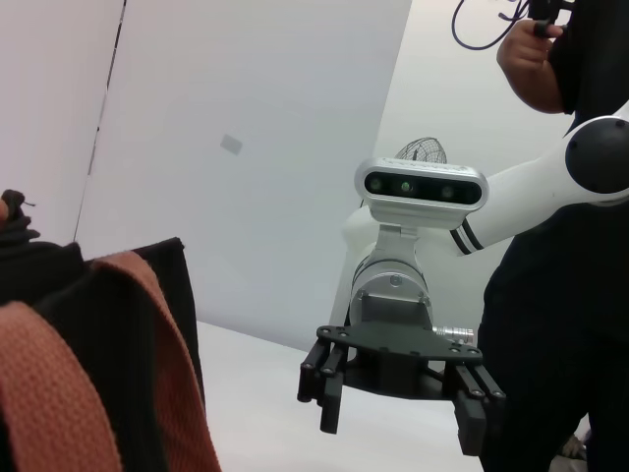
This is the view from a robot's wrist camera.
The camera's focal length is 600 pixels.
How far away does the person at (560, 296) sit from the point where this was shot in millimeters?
916
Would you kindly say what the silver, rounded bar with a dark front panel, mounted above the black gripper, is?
A camera
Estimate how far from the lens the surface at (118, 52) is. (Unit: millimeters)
875
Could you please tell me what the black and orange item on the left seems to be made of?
Woven fabric
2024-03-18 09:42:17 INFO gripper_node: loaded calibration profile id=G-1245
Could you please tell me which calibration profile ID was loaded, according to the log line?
The calibration profile ID that was loaded is G-1245.
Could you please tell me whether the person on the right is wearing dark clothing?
Yes, they are.
